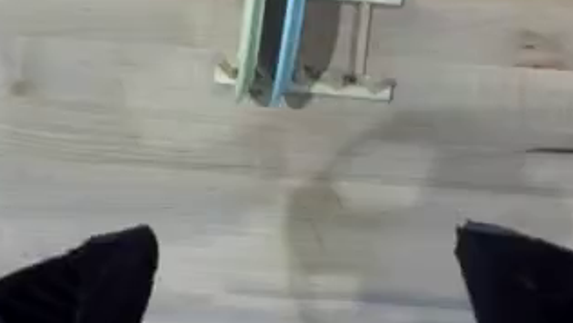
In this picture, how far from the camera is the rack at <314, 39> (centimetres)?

around 49 cm

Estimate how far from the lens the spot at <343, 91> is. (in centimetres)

around 47 cm

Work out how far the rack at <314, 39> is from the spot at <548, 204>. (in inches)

around 8 in

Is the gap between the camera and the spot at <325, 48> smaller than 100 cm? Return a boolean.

true

